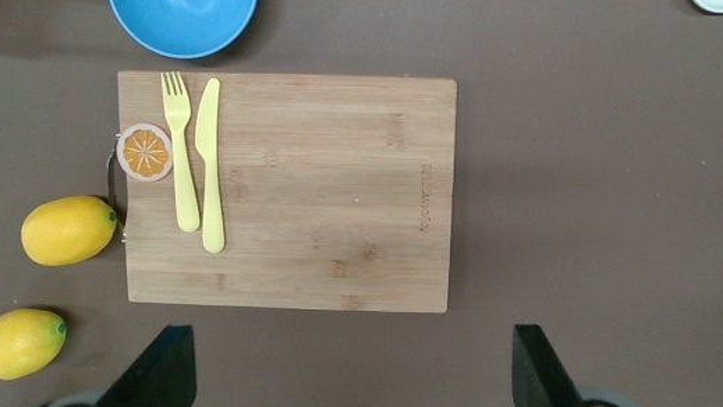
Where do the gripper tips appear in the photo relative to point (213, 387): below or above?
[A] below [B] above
[B]

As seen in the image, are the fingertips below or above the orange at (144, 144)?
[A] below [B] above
[A]

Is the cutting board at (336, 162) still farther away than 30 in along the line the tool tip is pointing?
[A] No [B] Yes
[A]

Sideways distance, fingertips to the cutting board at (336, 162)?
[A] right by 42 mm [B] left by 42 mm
[B]

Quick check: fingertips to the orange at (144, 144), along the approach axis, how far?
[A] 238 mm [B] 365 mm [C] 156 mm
[B]

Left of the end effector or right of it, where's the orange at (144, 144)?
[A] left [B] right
[A]

